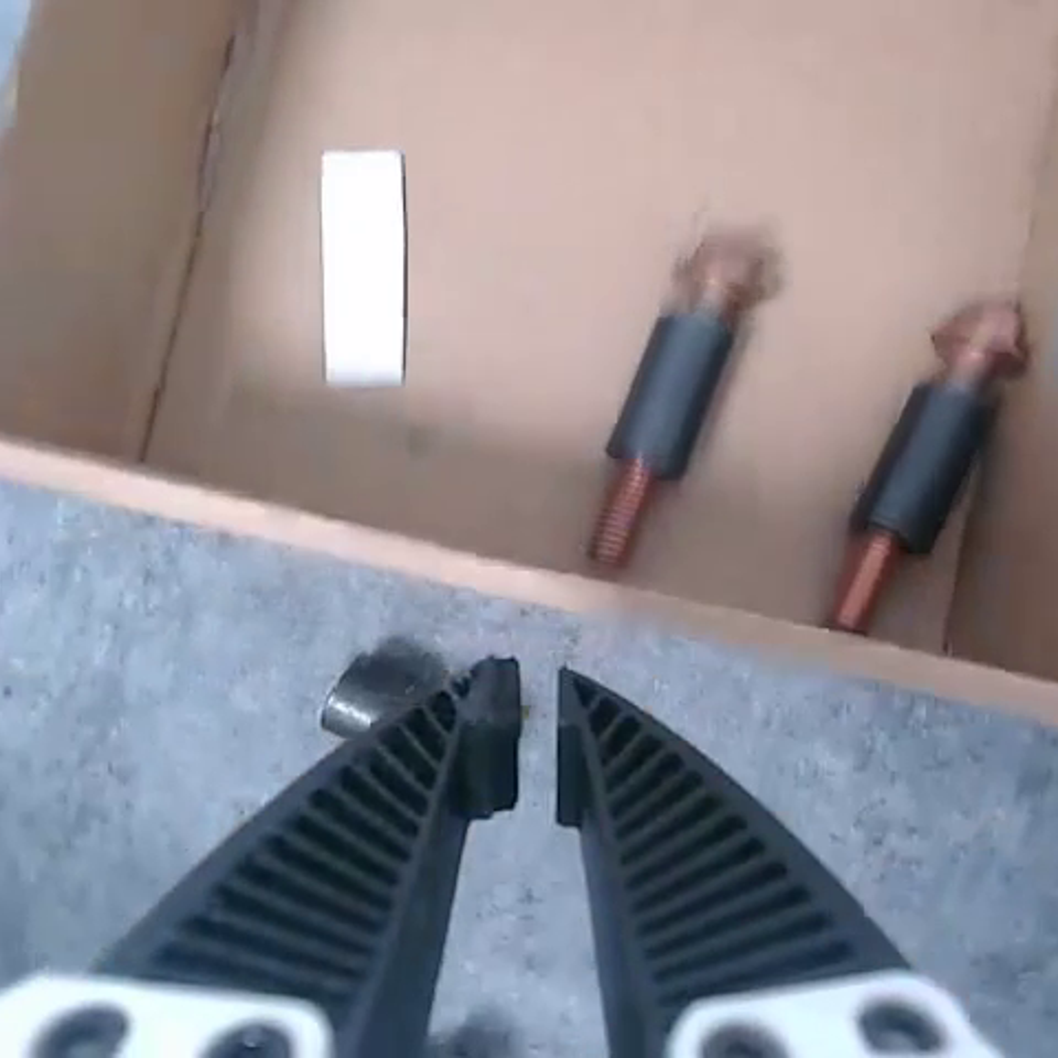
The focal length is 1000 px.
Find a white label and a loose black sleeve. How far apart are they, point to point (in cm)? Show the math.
White label: pixel (364, 265), depth ≈ 22.3 cm
Loose black sleeve: pixel (373, 691), depth ≈ 20.0 cm
Gap in the image plane ≈ 9.1 cm
Depth gap = 22.3 - 20.0 = 2.3 cm
Total distance = sqrt(gap in the image plane^2 + depth gap^2) = sqrt(9.1^2 + 2.3^2) = 9.4 cm
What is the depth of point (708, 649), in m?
0.22
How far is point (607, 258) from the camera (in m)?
0.22
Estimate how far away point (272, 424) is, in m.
0.22
